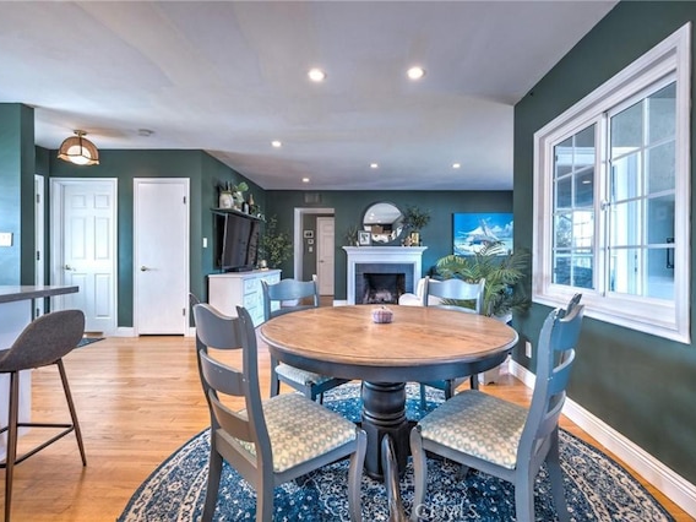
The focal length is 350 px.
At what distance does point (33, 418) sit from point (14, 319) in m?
0.89

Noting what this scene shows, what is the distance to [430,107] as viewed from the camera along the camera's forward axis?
10.4ft

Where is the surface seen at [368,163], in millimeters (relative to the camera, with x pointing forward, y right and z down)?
(5283, 309, -1459)

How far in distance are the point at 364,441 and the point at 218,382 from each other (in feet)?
1.76

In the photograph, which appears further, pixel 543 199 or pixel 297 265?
pixel 297 265

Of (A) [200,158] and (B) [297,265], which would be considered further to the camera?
(B) [297,265]

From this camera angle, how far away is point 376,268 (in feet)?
23.1

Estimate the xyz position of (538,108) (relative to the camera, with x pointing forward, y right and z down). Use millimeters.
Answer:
(2743, 1503, -1201)

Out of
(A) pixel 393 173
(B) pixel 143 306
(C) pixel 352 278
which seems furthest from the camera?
(C) pixel 352 278

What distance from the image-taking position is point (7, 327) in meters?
1.88

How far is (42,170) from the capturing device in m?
4.59

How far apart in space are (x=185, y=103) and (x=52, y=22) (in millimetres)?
1116

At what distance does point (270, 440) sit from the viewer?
1121 mm

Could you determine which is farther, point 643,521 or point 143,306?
point 143,306

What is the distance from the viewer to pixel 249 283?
16.4 feet

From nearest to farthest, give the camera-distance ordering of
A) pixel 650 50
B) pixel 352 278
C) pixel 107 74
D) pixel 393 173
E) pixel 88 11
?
1. pixel 650 50
2. pixel 88 11
3. pixel 107 74
4. pixel 393 173
5. pixel 352 278

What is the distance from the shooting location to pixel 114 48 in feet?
7.47

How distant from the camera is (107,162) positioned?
4.63 metres

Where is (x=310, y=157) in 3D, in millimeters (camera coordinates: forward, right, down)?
(4956, -516, -1449)

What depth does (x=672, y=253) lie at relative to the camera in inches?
65.5

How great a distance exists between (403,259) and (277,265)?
105 inches

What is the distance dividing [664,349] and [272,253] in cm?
647

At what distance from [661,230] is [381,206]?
5867 mm
